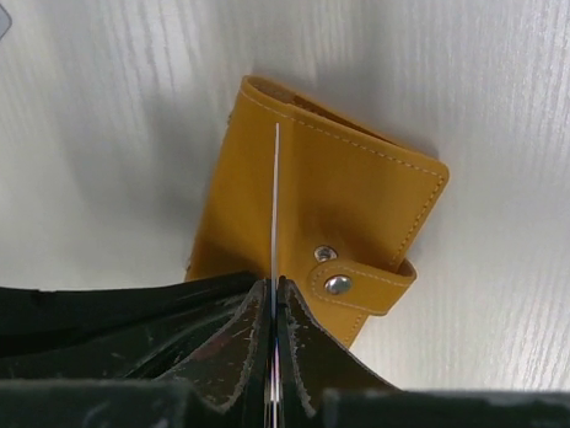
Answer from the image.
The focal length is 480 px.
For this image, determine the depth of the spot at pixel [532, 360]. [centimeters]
about 19.4 cm
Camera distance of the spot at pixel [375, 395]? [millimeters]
about 33 mm
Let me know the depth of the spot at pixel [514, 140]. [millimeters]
about 155 mm
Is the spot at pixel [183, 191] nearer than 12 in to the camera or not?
yes
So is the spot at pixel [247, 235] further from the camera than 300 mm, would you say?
no
